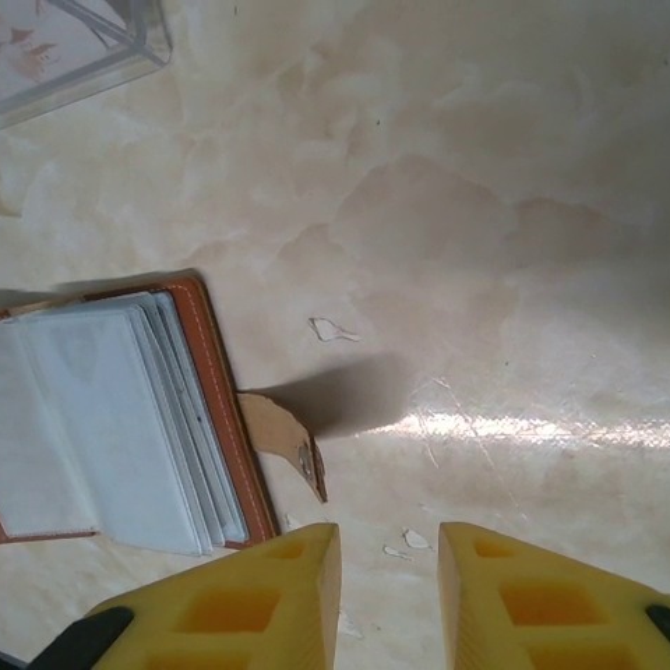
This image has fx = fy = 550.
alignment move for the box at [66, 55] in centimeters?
left by 9.7; up by 7.9
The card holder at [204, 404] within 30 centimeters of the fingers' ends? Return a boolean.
true
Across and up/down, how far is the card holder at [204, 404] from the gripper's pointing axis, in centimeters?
left by 6.2; down by 2.8
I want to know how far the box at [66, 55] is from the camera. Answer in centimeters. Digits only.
16.4
